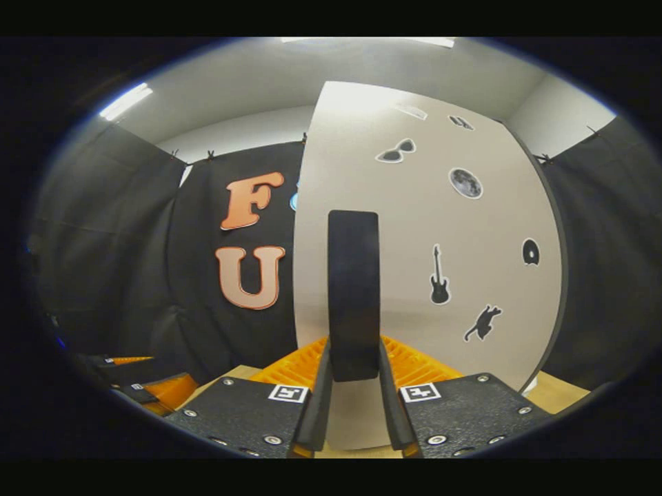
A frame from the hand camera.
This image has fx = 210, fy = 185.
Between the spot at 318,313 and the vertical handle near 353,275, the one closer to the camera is the vertical handle near 353,275.
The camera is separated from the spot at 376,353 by 12.3 cm.
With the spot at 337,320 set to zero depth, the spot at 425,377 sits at -5.3 cm.
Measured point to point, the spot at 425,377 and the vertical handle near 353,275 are 8.3 cm apart.
